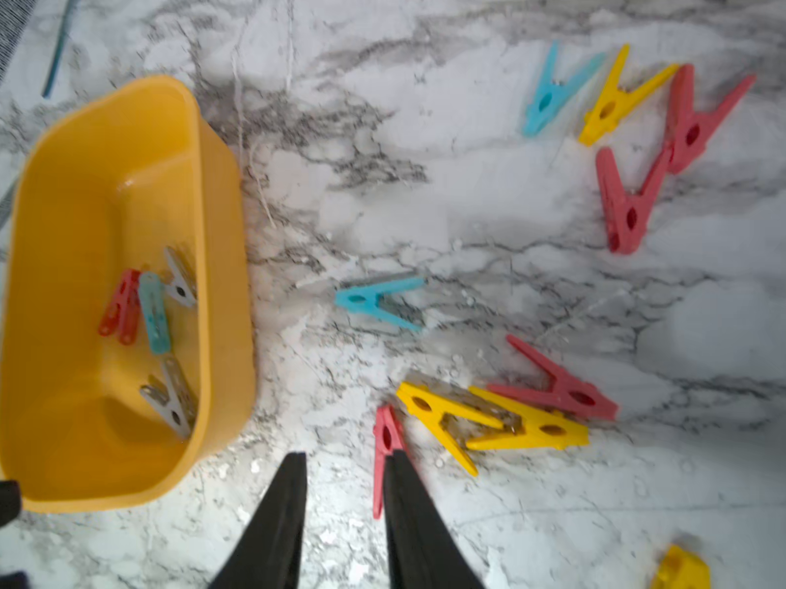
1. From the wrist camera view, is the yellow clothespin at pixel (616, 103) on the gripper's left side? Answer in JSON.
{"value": false}
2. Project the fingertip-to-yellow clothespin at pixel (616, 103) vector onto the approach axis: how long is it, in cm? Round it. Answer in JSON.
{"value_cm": 14}
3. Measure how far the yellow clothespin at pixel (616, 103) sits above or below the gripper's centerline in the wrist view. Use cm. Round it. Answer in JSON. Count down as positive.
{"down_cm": -9}
